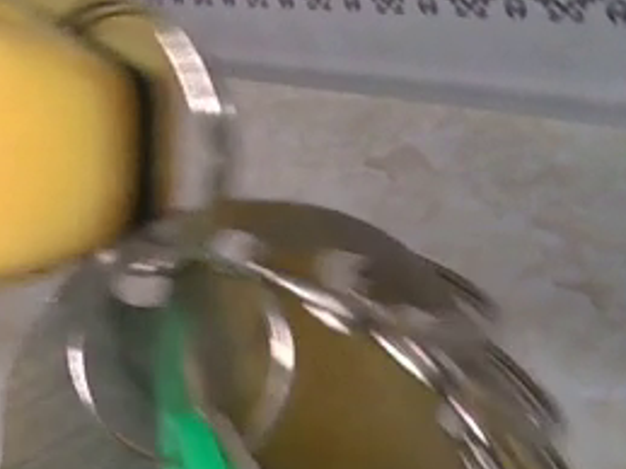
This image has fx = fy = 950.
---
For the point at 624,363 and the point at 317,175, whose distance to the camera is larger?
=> the point at 317,175
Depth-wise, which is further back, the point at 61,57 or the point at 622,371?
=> the point at 622,371
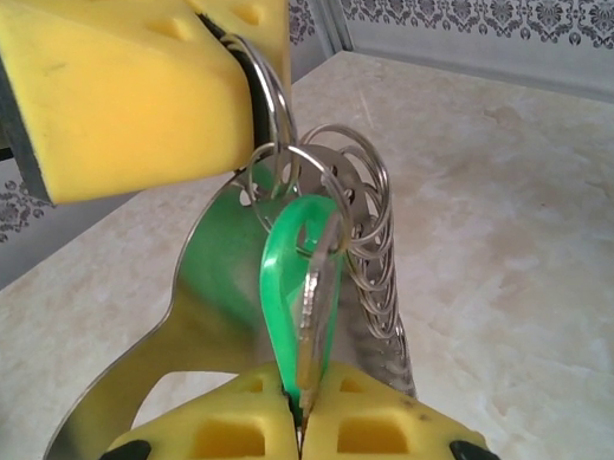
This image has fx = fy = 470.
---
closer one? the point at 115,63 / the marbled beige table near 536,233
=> the point at 115,63
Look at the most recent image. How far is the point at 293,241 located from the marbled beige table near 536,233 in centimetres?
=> 38.5 centimetres
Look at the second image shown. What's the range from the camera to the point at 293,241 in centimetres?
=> 6.6 centimetres
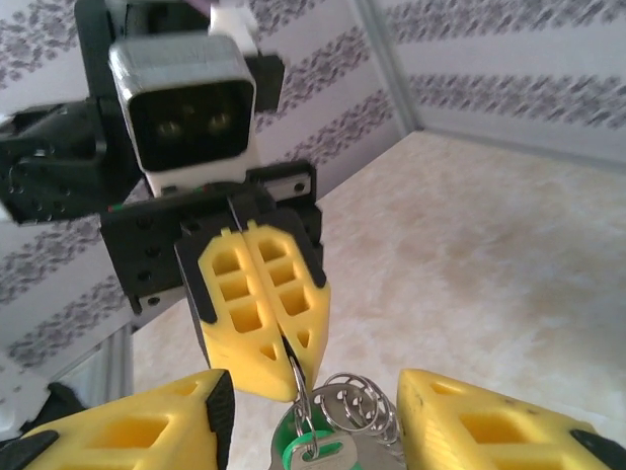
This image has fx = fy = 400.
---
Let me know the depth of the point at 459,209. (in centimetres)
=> 58.4 centimetres
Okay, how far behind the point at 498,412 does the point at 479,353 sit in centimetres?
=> 32.9 centimetres
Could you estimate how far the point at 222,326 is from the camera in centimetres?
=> 13.8 centimetres
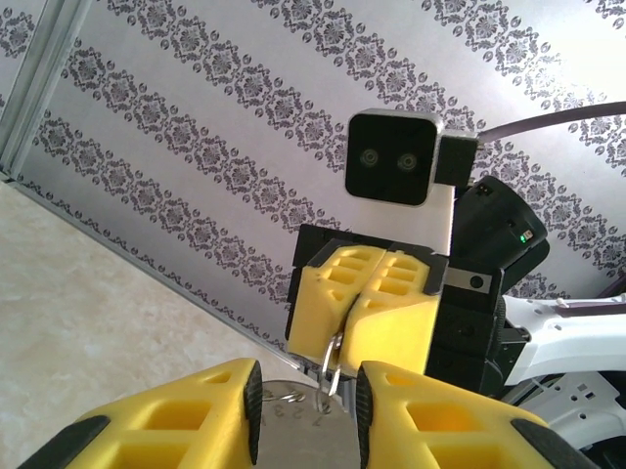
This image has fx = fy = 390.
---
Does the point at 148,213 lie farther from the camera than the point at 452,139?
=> yes
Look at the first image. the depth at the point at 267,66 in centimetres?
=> 73.1 centimetres
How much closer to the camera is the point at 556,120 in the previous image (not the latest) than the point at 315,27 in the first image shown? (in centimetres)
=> 11.0 centimetres
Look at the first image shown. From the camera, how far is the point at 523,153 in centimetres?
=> 52.7 centimetres
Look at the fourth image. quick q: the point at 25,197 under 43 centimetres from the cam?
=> no
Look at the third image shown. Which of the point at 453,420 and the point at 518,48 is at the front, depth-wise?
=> the point at 453,420
